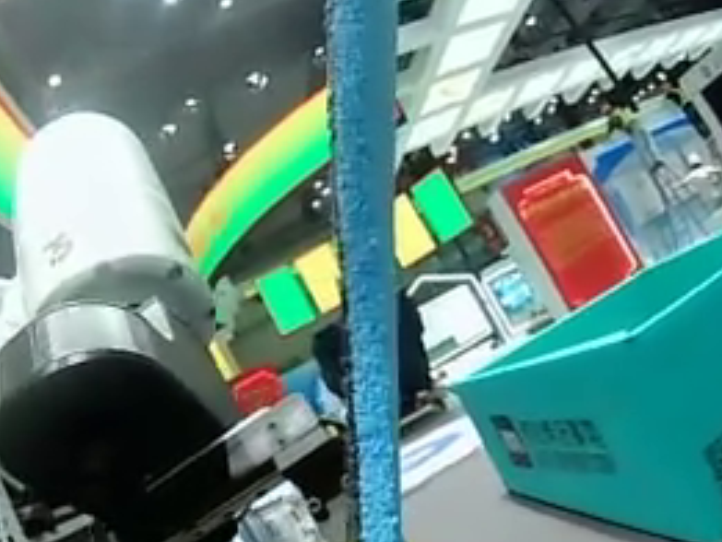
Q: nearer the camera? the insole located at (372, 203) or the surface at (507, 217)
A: insole located at (372, 203)
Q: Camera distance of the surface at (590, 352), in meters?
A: 0.32
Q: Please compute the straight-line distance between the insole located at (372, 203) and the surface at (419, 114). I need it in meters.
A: 8.88
